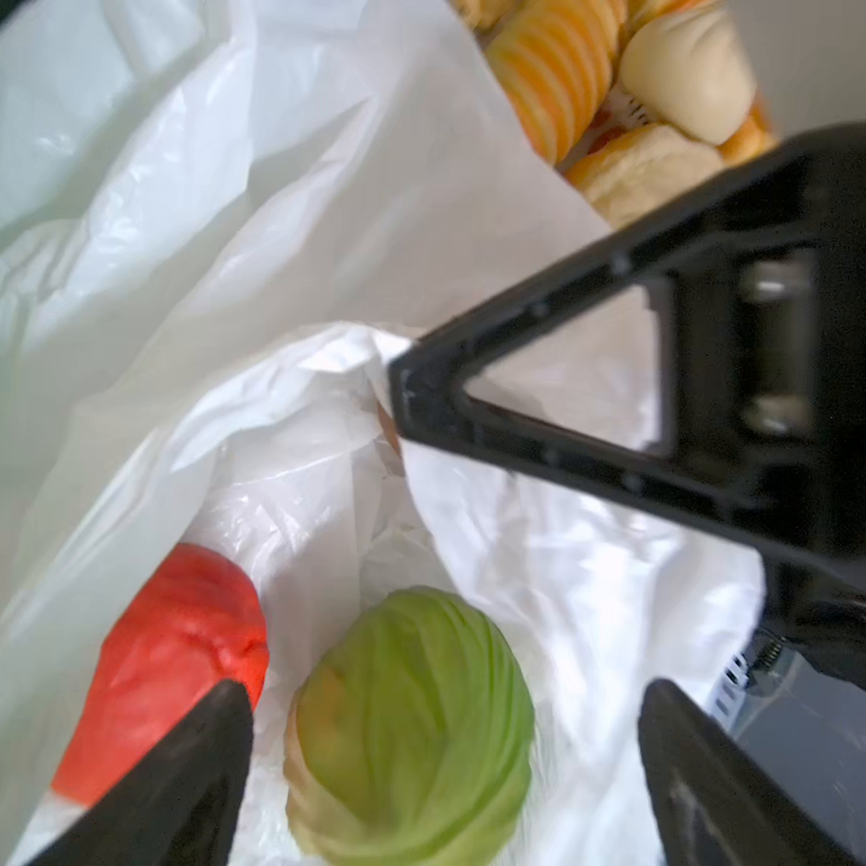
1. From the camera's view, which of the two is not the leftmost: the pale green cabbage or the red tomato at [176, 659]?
The pale green cabbage
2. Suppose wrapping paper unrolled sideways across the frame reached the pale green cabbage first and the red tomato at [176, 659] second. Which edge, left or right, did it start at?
Right
